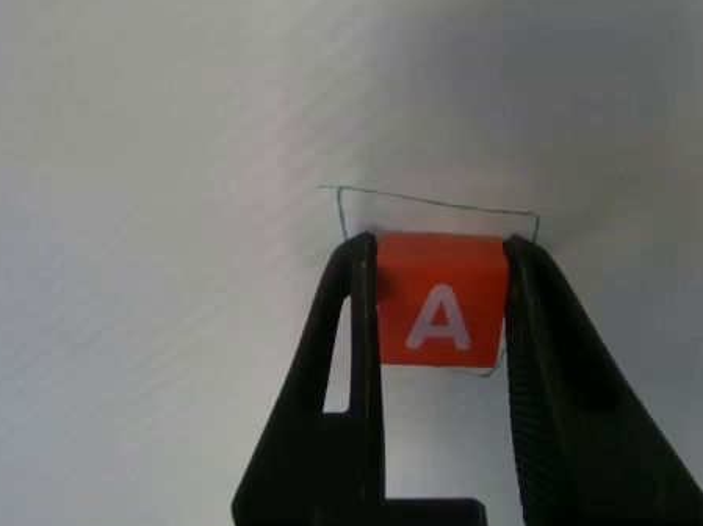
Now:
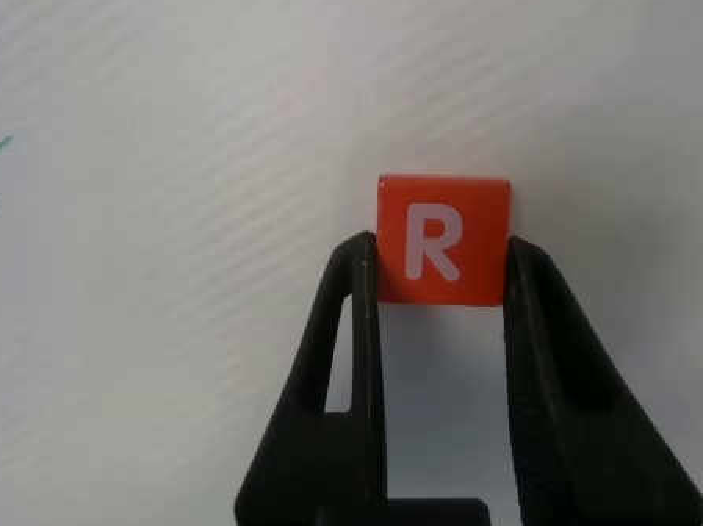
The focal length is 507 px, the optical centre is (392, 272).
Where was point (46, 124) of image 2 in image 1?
out of view
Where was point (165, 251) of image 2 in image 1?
out of view
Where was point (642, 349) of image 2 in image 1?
out of view
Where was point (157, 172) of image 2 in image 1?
out of view
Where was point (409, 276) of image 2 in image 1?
moved
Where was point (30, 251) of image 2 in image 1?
out of view
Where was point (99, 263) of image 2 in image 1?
out of view
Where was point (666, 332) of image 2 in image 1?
out of view
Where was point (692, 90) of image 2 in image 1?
out of view
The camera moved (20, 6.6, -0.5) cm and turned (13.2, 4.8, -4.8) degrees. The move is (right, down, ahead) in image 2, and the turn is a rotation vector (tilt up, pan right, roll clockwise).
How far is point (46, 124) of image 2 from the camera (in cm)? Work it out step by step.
In image 1: out of view, so can't triangulate
Depth ≈ 12.5 cm
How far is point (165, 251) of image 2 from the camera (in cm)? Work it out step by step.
In image 1: out of view, so can't triangulate
Depth ≈ 13.2 cm
